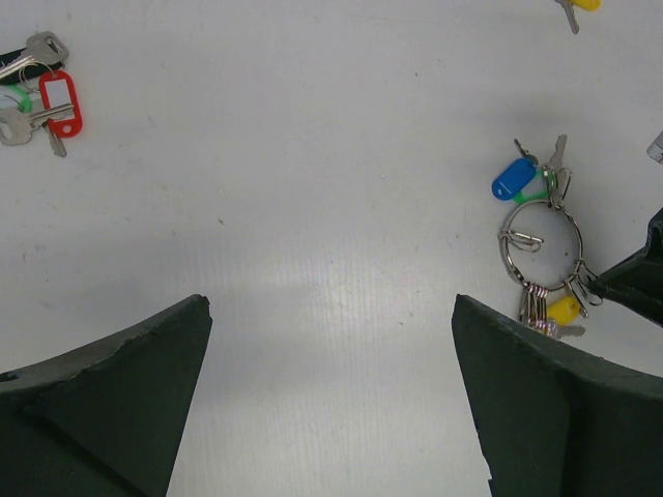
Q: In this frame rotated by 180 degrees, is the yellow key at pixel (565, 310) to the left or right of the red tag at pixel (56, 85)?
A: Left.
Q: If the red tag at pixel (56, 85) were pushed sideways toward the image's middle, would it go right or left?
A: Right.
